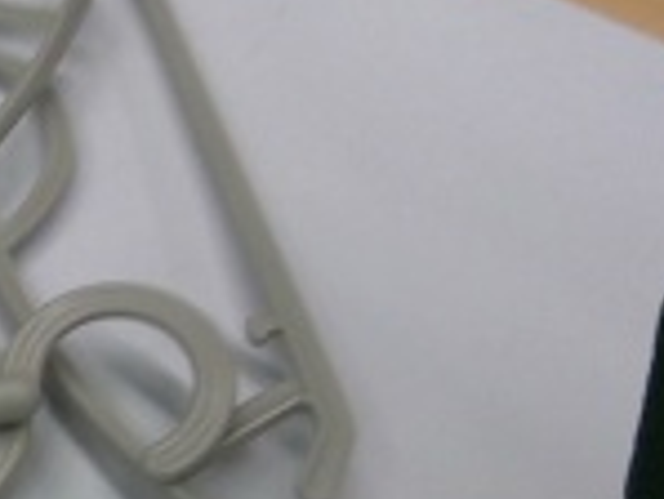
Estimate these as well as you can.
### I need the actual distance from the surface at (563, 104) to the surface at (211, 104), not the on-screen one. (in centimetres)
about 14.1cm

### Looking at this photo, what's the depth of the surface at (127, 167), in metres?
about 0.353m

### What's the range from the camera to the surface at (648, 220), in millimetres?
about 372mm

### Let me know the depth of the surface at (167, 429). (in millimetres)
about 280mm

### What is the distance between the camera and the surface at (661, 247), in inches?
about 14.3in

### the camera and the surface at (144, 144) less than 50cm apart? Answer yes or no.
yes

